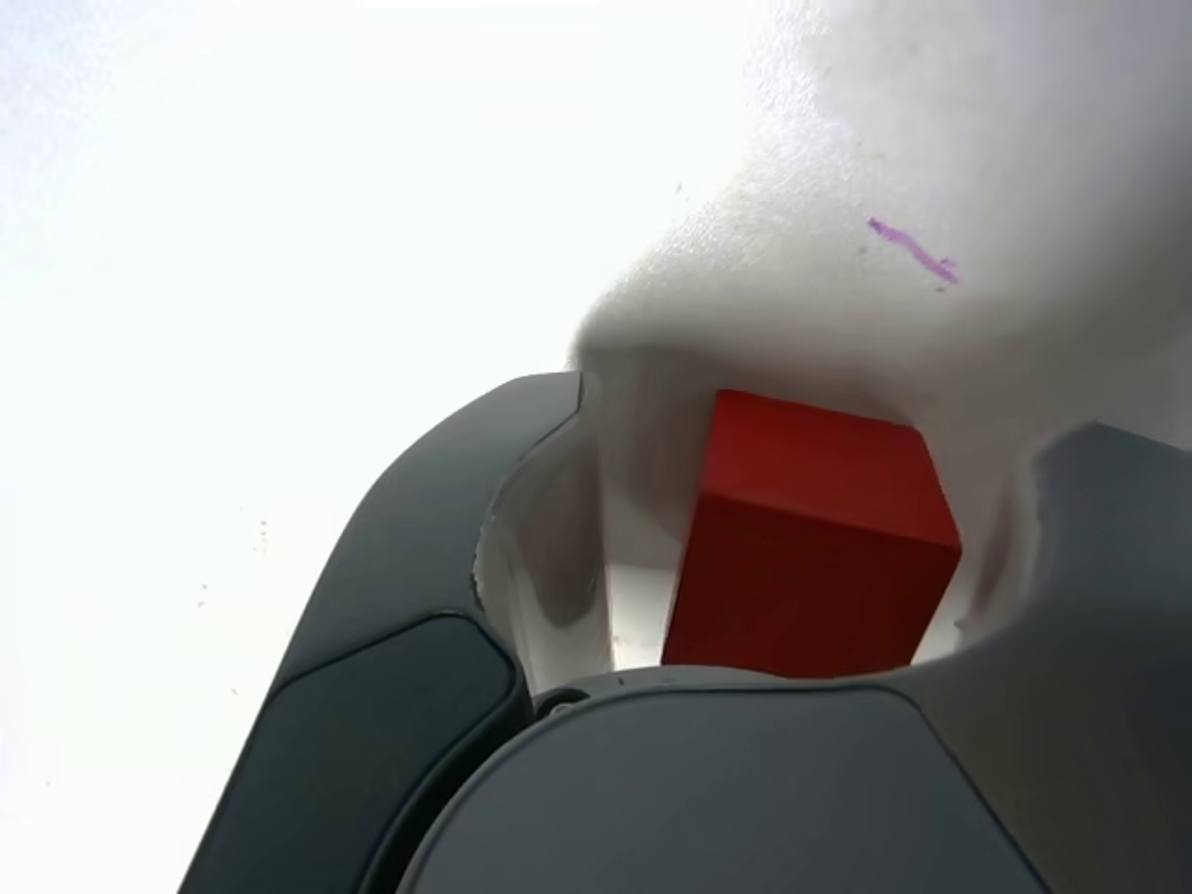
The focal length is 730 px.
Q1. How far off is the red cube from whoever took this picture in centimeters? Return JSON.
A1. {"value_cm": 11.4}

